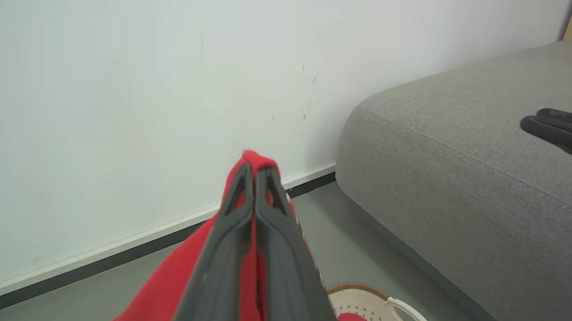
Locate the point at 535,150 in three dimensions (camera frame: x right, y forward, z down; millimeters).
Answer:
(360, 435, -14)

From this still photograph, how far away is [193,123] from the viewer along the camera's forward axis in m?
0.60

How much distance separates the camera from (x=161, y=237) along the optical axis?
67.5 centimetres

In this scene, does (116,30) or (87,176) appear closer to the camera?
(116,30)

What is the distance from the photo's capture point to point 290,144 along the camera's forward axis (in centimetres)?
76.5

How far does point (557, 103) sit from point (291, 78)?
0.49 metres

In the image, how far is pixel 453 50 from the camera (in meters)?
0.94

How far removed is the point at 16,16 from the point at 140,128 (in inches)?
10.33

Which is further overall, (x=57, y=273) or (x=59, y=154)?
(x=57, y=273)

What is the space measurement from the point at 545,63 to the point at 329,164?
1.836ft

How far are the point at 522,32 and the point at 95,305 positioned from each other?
1605 mm

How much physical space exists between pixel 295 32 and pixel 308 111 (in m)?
0.20

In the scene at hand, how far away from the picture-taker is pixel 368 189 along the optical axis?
0.63 m

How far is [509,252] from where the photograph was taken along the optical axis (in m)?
0.42

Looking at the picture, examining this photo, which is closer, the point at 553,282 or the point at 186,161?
the point at 553,282

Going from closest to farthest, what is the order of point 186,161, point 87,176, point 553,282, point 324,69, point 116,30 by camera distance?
point 553,282 → point 116,30 → point 87,176 → point 186,161 → point 324,69

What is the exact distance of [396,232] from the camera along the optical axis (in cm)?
59.6

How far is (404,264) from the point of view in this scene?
66.2 centimetres

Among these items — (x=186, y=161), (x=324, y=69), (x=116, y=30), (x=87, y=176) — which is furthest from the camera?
(x=324, y=69)

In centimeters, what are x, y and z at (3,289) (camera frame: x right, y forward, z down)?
(-59.7, 50.9, 27.6)

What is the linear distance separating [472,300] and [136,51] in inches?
29.00

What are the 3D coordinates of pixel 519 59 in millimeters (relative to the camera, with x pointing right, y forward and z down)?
(581, 745, -252)

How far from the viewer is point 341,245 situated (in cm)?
71.2
